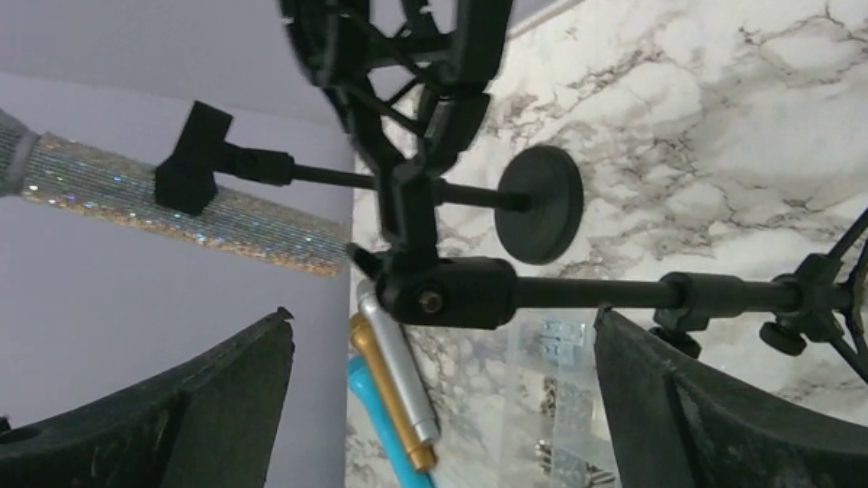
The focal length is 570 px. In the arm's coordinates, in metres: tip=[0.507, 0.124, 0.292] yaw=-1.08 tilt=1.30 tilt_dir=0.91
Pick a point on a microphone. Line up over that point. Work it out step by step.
Microphone: pixel (51, 170)
Going straight down, the gripper lands at: (832, 333)
Gap right in the image ≈ -0.239 m
Gap up in the image ≈ 0.094 m
Image right, in the arm's axes = (cos(yaw), sin(yaw)) = (cos(-1.08), sin(-1.08)) = (0.471, -0.882)
Image up, in the arm's axes = (-sin(yaw), cos(yaw)) = (0.882, 0.471)
Move = gap right × image right + gap up × image up = -0.239 × (0.471, -0.882) + 0.094 × (0.882, 0.471) = (-0.030, 0.255) m
New position = tip + move = (0.507, 0.124) + (-0.030, 0.255) = (0.477, 0.379) m
Length of the move = √((-0.030)² + 0.255²) = 0.257 m
Lined up before the move (within 0.02 m)? 0.257 ≥ 0.02, so no
